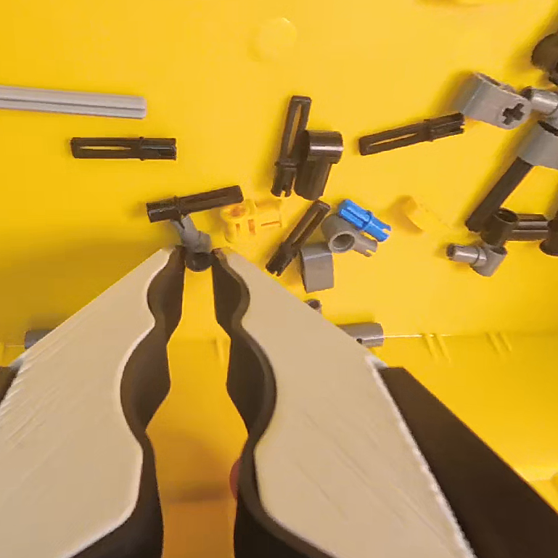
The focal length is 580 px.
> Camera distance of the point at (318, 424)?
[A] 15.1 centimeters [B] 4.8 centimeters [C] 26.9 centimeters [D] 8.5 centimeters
[D] 8.5 centimeters
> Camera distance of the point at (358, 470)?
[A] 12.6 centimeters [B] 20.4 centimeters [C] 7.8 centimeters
[C] 7.8 centimeters
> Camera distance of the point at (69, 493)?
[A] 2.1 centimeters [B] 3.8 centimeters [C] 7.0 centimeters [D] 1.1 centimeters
[C] 7.0 centimeters
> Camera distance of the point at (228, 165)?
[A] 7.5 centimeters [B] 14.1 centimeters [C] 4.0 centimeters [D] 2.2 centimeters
[B] 14.1 centimeters
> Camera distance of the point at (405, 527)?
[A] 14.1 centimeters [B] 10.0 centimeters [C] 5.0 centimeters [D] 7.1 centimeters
[D] 7.1 centimeters
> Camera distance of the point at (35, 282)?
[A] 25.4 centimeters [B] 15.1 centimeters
[B] 15.1 centimeters
